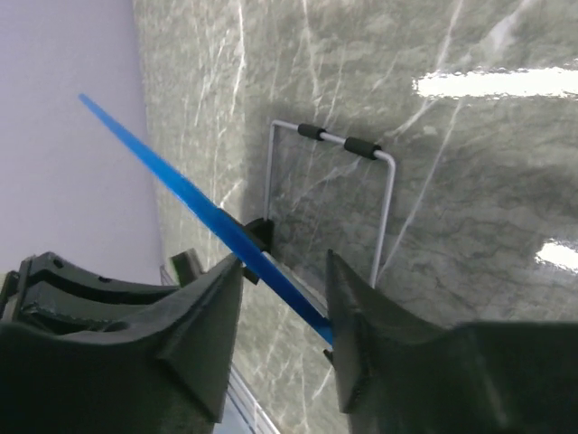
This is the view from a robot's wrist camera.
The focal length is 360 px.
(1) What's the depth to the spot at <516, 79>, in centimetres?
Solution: 16.0 centimetres
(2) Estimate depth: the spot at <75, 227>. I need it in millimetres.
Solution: 767 millimetres
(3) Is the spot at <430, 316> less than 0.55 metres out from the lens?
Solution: Yes
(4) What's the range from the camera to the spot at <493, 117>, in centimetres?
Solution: 17.2 centimetres
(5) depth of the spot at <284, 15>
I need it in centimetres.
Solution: 29.5 centimetres
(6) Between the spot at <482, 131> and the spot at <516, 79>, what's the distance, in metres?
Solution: 0.027 metres
